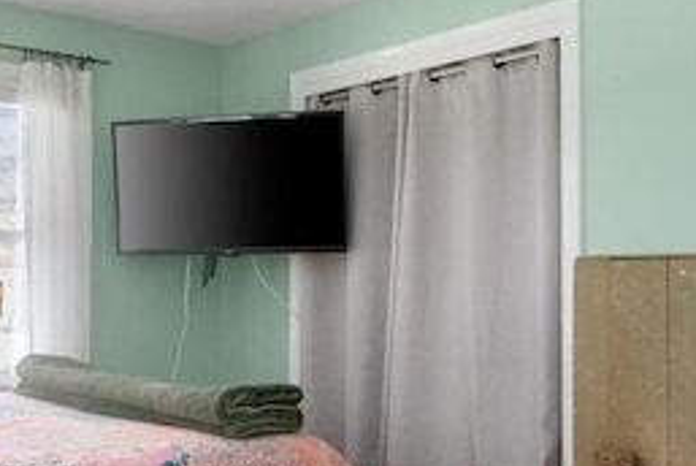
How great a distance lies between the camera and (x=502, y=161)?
3.34 metres

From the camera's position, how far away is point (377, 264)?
12.1ft

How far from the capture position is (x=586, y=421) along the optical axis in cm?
262

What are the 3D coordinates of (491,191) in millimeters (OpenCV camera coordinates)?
(491, -141, 3347)

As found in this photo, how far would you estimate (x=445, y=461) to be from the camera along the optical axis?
3.34 metres

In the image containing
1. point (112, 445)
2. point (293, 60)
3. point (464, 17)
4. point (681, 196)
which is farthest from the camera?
point (293, 60)

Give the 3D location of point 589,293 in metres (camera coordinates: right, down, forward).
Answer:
(0.65, 0.18, 2.64)

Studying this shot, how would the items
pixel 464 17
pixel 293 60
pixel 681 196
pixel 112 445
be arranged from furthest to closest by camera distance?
1. pixel 293 60
2. pixel 464 17
3. pixel 681 196
4. pixel 112 445

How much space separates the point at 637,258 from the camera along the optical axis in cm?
257

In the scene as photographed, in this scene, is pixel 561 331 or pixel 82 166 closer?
pixel 561 331

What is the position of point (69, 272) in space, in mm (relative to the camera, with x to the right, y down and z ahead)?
(-1185, 165, 3624)

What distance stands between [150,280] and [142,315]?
17cm

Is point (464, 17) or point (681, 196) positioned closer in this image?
point (681, 196)

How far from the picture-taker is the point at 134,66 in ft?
13.3

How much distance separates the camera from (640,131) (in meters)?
3.02

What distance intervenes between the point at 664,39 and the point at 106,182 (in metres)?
2.25

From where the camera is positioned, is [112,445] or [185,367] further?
[185,367]

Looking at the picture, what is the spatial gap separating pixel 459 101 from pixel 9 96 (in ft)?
5.92

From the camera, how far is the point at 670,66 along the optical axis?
296 centimetres

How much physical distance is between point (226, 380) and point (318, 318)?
2.27 ft

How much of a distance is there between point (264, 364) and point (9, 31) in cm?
184

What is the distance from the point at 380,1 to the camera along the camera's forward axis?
148 inches

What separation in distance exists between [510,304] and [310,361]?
992 mm
